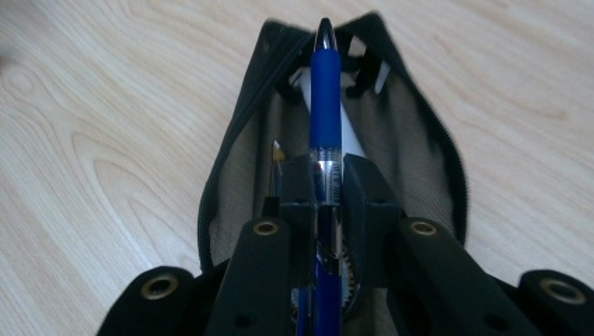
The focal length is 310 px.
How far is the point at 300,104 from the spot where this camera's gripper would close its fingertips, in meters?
0.099

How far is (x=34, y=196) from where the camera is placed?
189mm

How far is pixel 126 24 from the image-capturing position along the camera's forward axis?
0.236 m

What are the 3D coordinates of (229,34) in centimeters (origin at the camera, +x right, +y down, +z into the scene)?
(-5.1, -10.0, 22.8)

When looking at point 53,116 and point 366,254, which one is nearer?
point 366,254

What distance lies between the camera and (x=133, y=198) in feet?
0.610

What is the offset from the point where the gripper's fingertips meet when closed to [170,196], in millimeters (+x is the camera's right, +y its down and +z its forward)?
(-86, 11, 73)

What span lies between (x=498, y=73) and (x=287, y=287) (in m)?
0.223

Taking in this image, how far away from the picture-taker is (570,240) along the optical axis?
0.167 m

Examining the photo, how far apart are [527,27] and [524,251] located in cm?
16.2

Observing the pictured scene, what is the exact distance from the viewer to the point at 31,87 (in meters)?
0.218

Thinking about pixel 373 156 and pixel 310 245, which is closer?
pixel 310 245

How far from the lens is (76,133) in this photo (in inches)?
8.01

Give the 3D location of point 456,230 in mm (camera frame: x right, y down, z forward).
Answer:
(88, 35, 167)

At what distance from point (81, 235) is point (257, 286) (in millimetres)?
174

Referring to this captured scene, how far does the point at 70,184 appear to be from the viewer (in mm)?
191

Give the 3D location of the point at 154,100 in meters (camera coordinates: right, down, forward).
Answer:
(-0.098, -0.047, 0.210)

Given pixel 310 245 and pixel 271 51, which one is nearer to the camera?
pixel 310 245

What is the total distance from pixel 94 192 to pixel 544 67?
30.7cm

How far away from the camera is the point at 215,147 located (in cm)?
19.5

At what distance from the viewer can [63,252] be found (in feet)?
0.577

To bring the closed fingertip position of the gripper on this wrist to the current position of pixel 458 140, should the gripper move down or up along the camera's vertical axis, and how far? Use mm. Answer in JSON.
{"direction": "up", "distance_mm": 23}

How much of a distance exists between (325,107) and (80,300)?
0.556 ft

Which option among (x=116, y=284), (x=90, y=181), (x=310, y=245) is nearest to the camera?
(x=310, y=245)

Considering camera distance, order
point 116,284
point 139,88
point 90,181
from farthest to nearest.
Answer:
1. point 139,88
2. point 90,181
3. point 116,284

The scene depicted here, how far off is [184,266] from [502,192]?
0.189m

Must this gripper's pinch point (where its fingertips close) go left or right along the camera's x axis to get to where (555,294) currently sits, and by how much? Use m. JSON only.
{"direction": "right", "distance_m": 0.038}
